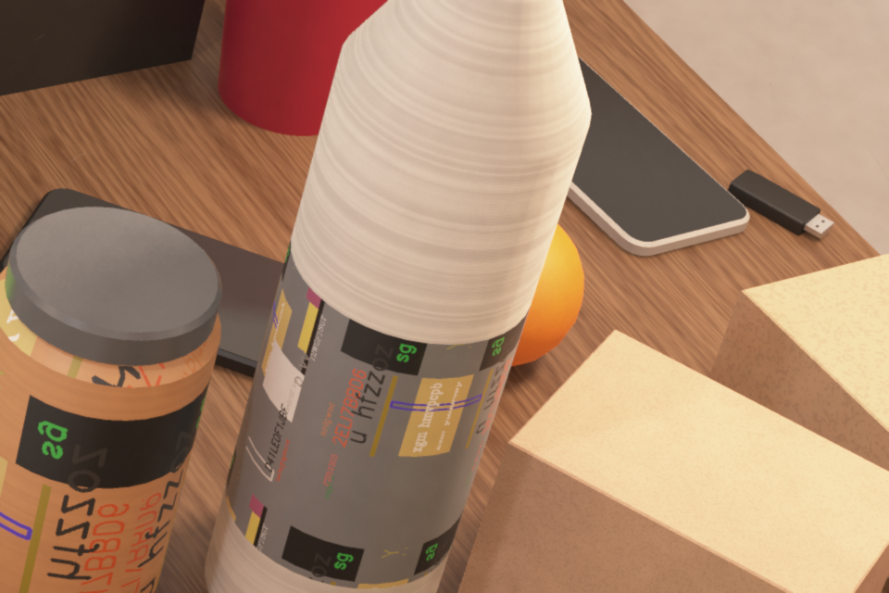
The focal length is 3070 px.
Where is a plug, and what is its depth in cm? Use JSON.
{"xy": [779, 205], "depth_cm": 145.7}
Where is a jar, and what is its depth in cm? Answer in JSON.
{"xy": [99, 397], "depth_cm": 104.9}
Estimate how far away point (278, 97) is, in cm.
140.2
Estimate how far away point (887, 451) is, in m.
1.25
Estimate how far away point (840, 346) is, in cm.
128.6
